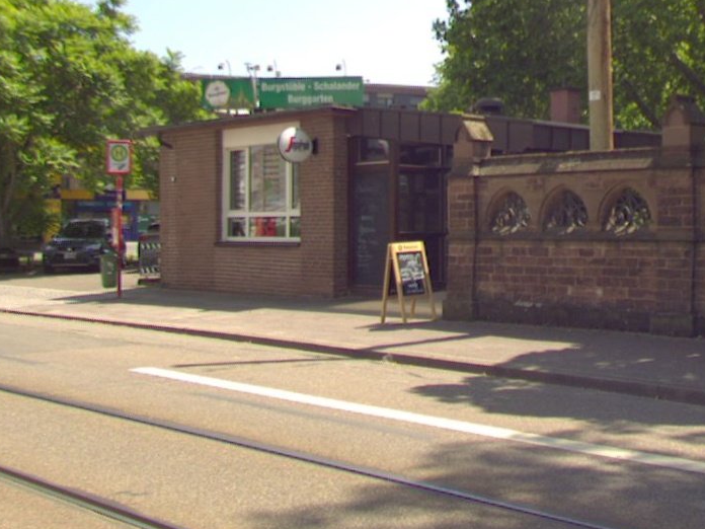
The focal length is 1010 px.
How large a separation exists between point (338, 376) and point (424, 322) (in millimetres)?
4311

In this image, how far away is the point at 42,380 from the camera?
11.7m

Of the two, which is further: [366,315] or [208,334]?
[366,315]

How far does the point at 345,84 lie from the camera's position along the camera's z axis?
66.3 ft

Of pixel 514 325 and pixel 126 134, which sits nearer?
pixel 514 325

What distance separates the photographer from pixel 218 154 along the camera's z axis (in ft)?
69.1

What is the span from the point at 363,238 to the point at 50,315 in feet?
23.6

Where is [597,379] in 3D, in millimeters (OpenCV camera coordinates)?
(2539, 1169, 10333)

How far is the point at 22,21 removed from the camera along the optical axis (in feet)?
107

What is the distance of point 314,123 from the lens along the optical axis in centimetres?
1812

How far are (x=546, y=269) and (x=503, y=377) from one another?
294 cm

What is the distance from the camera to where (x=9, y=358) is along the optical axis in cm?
1384

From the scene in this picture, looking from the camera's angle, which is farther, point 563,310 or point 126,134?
point 126,134

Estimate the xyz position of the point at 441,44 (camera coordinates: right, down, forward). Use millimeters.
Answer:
(2767, -6662, 31108)

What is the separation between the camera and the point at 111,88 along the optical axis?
30.2 meters

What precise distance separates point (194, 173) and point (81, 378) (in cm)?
1026

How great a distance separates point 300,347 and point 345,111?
292 inches

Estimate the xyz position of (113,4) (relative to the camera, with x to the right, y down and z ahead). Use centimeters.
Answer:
(-754, -813, 3340)

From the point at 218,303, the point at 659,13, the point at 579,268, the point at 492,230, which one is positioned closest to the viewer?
the point at 579,268

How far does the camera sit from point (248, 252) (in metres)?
20.7

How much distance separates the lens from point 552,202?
1323 cm

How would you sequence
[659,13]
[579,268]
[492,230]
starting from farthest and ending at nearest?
[659,13] → [492,230] → [579,268]

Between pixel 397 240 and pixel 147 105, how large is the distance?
17.9 m
